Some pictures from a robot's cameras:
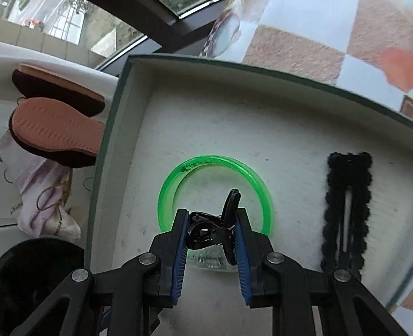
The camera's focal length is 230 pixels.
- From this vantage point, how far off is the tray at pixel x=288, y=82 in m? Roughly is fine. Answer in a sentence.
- The distance from the camera to the tray at pixel x=288, y=82 is 0.10 meters.
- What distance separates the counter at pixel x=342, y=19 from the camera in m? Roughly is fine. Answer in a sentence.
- The counter at pixel x=342, y=19 is at a depth of 0.11 meters.
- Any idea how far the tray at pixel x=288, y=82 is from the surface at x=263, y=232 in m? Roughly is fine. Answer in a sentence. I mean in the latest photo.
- The distance separating the tray at pixel x=288, y=82 and the surface at x=263, y=232 is roughly 0.08 meters.
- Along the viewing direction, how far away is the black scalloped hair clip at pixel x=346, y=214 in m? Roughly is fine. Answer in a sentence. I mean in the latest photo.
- The black scalloped hair clip at pixel x=346, y=214 appears at a camera distance of 0.11 meters.
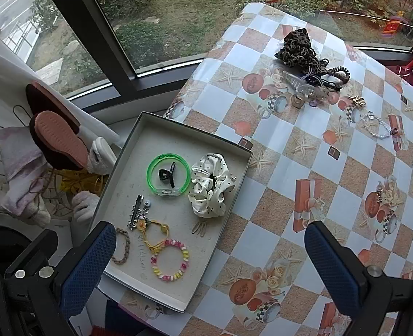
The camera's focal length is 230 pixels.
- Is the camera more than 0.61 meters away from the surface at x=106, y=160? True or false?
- True
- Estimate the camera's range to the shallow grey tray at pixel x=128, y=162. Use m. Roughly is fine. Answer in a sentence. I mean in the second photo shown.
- The camera is separated from the shallow grey tray at pixel x=128, y=162 by 0.40 meters.
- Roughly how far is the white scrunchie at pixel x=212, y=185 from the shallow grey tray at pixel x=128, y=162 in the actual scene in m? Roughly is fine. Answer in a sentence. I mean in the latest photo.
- The distance separating the white scrunchie at pixel x=212, y=185 and the shallow grey tray at pixel x=128, y=162 is roughly 0.17 meters.
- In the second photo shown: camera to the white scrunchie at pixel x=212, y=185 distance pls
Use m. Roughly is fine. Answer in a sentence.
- The distance from the camera to the white scrunchie at pixel x=212, y=185 is 0.36 meters.
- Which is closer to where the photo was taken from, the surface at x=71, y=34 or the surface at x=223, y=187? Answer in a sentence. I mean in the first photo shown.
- The nearer to the camera, of the surface at x=71, y=34 and the surface at x=223, y=187, is the surface at x=223, y=187.
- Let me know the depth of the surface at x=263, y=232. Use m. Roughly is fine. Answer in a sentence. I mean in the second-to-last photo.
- The scene depth at the surface at x=263, y=232 is 0.12 meters.
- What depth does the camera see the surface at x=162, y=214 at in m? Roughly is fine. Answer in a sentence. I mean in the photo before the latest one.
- Measured from the camera, the surface at x=162, y=214 is 0.15 meters away.
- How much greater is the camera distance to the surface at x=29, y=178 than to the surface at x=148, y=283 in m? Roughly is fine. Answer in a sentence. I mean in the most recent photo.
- Subtracting the depth of the surface at x=148, y=283 from that of the surface at x=29, y=178 gives 0.13 meters.
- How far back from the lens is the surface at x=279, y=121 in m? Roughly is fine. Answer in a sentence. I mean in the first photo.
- The surface at x=279, y=121 has a depth from the camera of 0.13 meters.
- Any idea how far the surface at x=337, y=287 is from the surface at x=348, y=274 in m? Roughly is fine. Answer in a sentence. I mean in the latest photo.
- From the surface at x=337, y=287 to the surface at x=348, y=274 it is 0.01 meters.
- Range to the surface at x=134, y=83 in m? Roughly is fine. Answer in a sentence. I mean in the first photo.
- The surface at x=134, y=83 sits 0.15 meters from the camera.
